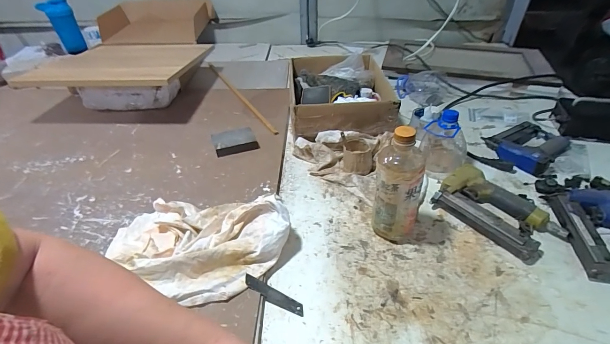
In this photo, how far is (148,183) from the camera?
0.665m

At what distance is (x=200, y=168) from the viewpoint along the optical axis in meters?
0.699

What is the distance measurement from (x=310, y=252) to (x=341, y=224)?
86 millimetres

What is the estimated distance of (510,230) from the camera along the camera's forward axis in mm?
525

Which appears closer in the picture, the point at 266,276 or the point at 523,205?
the point at 266,276

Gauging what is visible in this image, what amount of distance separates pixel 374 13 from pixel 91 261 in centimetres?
134.8

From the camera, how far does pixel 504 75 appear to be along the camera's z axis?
3.130 feet

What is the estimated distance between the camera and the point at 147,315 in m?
0.275

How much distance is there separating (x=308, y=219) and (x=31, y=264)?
402mm

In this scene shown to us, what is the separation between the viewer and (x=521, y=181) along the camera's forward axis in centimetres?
66.2

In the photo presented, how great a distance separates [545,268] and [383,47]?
948 mm

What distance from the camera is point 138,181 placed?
0.675m

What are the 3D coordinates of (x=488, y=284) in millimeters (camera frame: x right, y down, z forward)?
(279, 171, 475)

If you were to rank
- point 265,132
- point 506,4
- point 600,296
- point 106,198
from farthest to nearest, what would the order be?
point 506,4 > point 265,132 > point 106,198 > point 600,296

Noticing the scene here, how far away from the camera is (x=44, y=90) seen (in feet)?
3.509

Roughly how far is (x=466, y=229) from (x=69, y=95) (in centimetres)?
123.8

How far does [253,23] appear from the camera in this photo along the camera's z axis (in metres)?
1.368

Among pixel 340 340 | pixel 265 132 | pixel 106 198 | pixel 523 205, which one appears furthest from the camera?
pixel 265 132

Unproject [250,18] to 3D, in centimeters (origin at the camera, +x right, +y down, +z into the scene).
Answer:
(-23.7, -66.7, 135.5)

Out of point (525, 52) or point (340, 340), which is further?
point (525, 52)

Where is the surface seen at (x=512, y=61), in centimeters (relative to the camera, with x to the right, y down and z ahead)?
(71.4, -38.0, 107.2)

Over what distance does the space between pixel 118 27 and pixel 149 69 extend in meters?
0.841

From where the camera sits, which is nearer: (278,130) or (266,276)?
(266,276)
